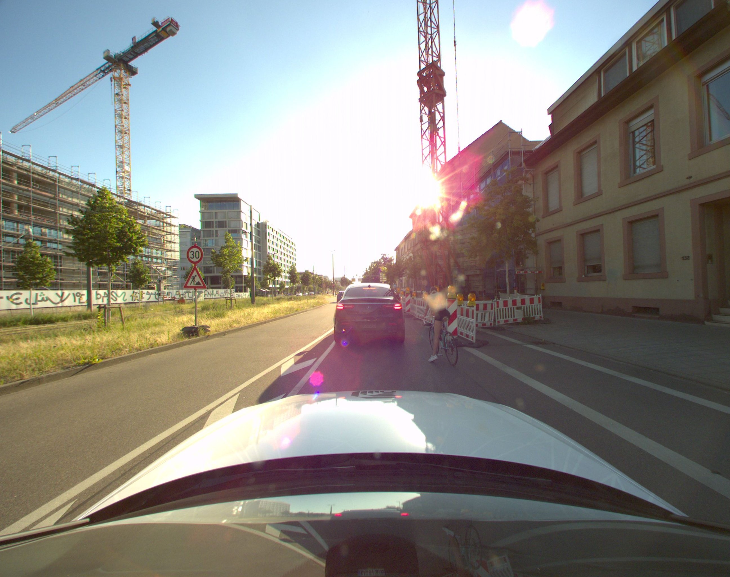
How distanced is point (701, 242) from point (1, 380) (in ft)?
54.7

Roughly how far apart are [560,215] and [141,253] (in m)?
19.7

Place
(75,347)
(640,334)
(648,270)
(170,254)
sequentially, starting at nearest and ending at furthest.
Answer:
(75,347) < (640,334) < (648,270) < (170,254)

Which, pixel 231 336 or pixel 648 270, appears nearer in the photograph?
pixel 231 336

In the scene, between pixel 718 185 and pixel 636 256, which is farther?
pixel 636 256

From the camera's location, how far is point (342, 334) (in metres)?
7.59

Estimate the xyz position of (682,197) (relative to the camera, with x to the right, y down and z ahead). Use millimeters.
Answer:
(9844, -2778, 8607)

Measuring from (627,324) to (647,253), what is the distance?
2.92m

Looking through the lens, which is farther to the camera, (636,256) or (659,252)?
(636,256)

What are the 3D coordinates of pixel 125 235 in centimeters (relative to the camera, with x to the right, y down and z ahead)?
(-967, -200, 1080)

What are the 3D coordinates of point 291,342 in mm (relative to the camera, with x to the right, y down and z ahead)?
(-2294, 1611, 7999)

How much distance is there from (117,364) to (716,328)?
14863 mm

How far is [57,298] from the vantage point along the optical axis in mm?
34619

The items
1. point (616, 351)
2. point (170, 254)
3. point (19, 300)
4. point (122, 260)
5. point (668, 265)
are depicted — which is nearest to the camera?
point (616, 351)

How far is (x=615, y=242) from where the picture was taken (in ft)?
35.7

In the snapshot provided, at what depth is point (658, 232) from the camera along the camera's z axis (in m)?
9.32

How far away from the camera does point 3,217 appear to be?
34104 millimetres

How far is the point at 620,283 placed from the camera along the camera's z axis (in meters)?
10.7

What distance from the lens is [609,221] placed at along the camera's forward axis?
11138mm

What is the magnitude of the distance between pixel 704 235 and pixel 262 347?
13.4m

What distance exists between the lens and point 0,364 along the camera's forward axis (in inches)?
201

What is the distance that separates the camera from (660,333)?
7420 millimetres

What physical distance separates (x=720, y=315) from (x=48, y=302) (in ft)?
184
